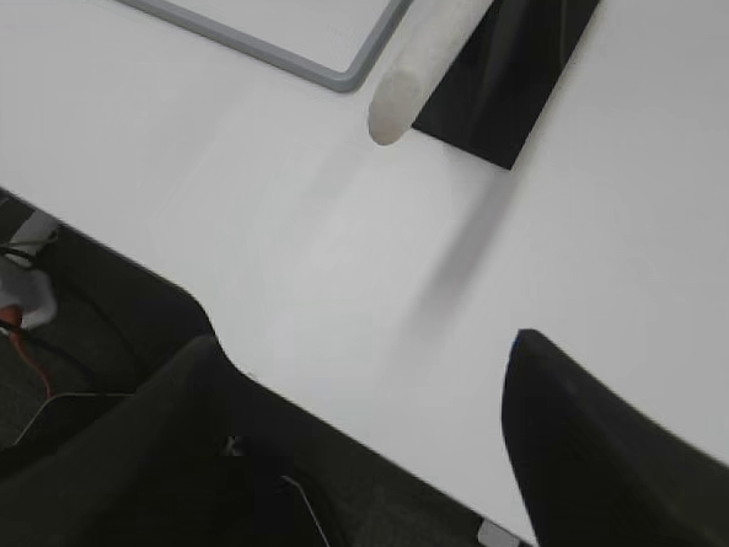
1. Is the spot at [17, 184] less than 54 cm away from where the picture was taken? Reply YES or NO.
YES
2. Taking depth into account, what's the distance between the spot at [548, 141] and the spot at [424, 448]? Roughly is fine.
around 20 cm
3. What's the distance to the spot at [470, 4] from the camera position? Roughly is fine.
around 23 cm
